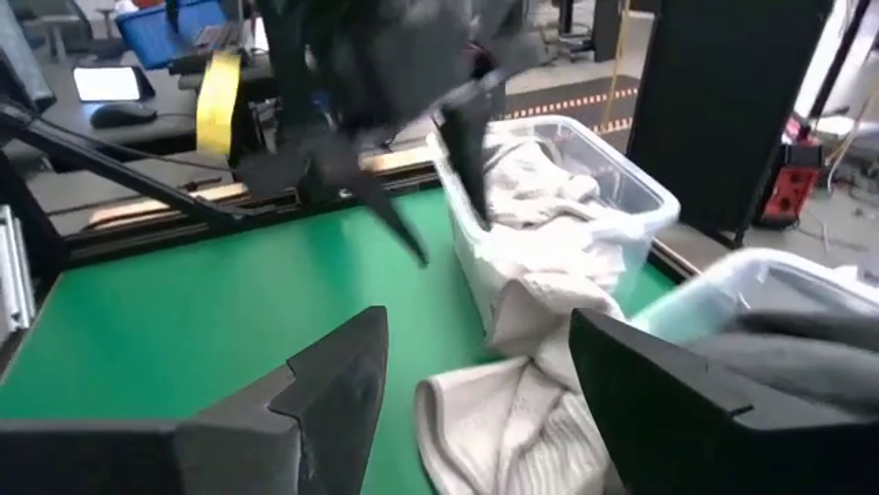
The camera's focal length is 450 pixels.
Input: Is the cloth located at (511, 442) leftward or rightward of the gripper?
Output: Right.
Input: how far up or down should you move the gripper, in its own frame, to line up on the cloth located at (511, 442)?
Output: 7.8 inches down.
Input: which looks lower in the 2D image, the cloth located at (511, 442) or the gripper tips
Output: The cloth located at (511, 442).
